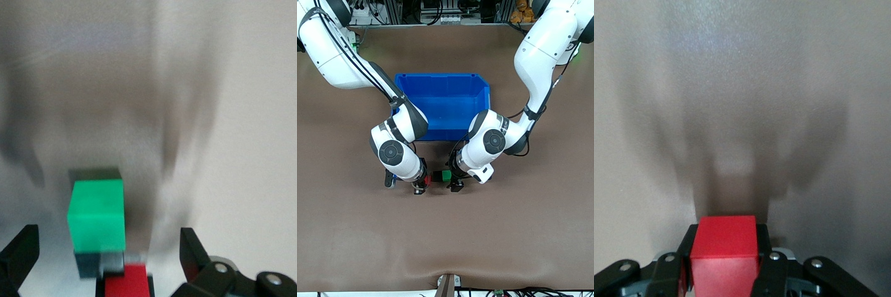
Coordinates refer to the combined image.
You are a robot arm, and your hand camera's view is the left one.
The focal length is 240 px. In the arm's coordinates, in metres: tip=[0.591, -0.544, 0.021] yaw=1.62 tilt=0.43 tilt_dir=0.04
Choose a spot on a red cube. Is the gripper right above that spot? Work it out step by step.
Red cube: at (126, 281)
Going straight down, the gripper lands at: (109, 241)
Error right in the image: about 0.011 m
Error up in the image: about -0.036 m
Image right, in the arm's axes = (cos(yaw), sin(yaw)) = (cos(1.62), sin(1.62)) = (-0.049, 0.999)
Image up, in the arm's axes = (-sin(yaw), cos(yaw)) = (-0.999, -0.049)
Move = error right * image right + error up * image up = 0.011 * (-0.049, 0.999) + (-0.036) * (-0.999, -0.049) = (0.035, 0.013) m
Target = tip + move = (0.591, -0.544) + (0.035, 0.013) = (0.626, -0.531) m
Length of the move = sqrt(0.035^2 + 0.013^2) = 0.037 m
Lined up (within 0.02 m)? 0.037 >= 0.02, so no
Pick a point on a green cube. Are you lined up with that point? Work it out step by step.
Green cube: at (97, 213)
Going straight down, the gripper lands at: (109, 241)
Error right in the image: about -0.006 m
Error up in the image: about 0.030 m
Image right, in the arm's axes = (cos(yaw), sin(yaw)) = (cos(1.62), sin(1.62)) = (-0.049, 0.999)
Image up, in the arm's axes = (-sin(yaw), cos(yaw)) = (-0.999, -0.049)
Move = error right * image right + error up * image up = -0.006 * (-0.049, 0.999) + 0.030 * (-0.999, -0.049) = (-0.030, -0.007) m
Target = tip + move = (0.591, -0.544) + (-0.030, -0.007) = (0.561, -0.551) m
Length of the move = sqrt((-0.030)^2 + (-0.007)^2) = 0.031 m
Lined up (within 0.02 m)? 0.031 >= 0.02, so no
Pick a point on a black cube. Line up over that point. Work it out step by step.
Black cube: at (88, 263)
Going straight down, the gripper lands at: (109, 241)
Error right in the image: about -0.016 m
Error up in the image: about -0.015 m
Image right, in the arm's axes = (cos(yaw), sin(yaw)) = (cos(1.62), sin(1.62)) = (-0.049, 0.999)
Image up, in the arm's axes = (-sin(yaw), cos(yaw)) = (-0.999, -0.049)
Move = error right * image right + error up * image up = -0.016 * (-0.049, 0.999) + (-0.015) * (-0.999, -0.049) = (0.016, -0.015) m
Target = tip + move = (0.591, -0.544) + (0.016, -0.015) = (0.607, -0.559) m
Length of the move = sqrt(0.016^2 + (-0.015)^2) = 0.022 m
Lined up already (within 0.02 m)? 0.022 >= 0.02, so no
